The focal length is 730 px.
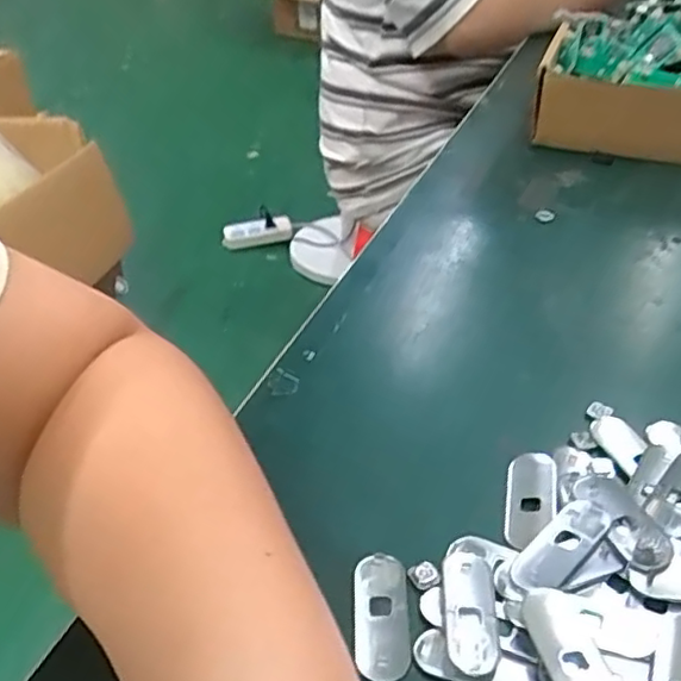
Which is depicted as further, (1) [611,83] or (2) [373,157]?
(2) [373,157]

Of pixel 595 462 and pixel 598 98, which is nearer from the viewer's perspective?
pixel 595 462

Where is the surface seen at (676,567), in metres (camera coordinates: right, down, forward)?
(0.120, 0.081, 0.251)

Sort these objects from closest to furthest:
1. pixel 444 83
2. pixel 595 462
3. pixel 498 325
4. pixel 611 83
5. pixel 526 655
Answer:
1. pixel 526 655
2. pixel 595 462
3. pixel 498 325
4. pixel 611 83
5. pixel 444 83

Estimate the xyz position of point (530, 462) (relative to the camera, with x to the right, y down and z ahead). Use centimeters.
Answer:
(8.1, 5.2, 30.4)

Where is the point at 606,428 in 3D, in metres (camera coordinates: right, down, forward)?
(0.117, 0.039, 0.317)

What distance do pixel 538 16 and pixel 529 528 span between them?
0.57 m

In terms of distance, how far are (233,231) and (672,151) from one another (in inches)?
51.10

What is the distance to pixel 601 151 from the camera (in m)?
0.52

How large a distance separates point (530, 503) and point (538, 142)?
331 mm

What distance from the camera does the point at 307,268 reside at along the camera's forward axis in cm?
160.7

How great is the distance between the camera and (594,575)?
0.26 meters

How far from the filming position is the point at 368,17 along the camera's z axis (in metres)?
0.85

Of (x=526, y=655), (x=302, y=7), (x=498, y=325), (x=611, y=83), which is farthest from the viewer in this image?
(x=302, y=7)

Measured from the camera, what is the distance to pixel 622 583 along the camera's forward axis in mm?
252

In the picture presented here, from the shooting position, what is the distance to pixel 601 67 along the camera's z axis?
0.51 m

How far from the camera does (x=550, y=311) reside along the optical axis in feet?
1.32

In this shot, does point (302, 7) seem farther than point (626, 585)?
Yes

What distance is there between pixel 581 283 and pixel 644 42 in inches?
8.40

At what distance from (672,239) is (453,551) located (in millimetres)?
278

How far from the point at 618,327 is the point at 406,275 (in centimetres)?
12.1

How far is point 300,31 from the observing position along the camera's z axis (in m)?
2.47

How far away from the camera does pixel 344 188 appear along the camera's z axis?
0.97 m
